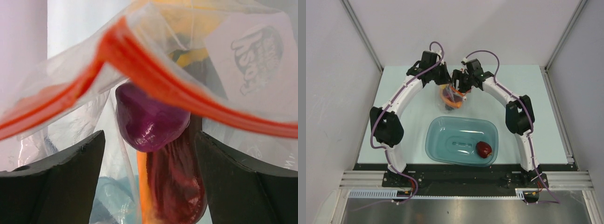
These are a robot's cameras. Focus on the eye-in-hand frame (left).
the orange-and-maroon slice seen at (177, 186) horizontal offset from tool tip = 1.2 inches to the right
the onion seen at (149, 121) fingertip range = 0.4 inches
